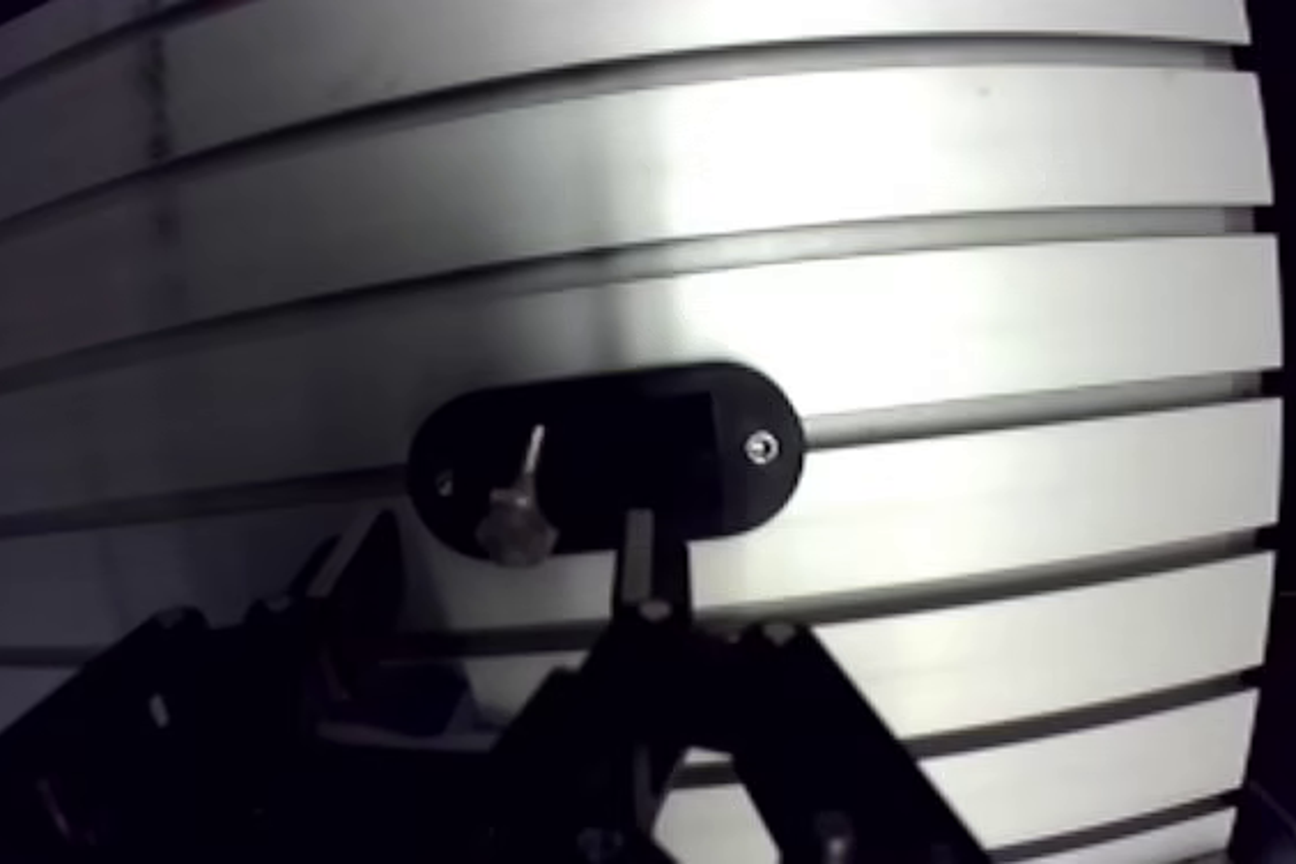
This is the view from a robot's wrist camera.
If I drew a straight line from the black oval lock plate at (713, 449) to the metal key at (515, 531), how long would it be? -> 5.9 centimeters
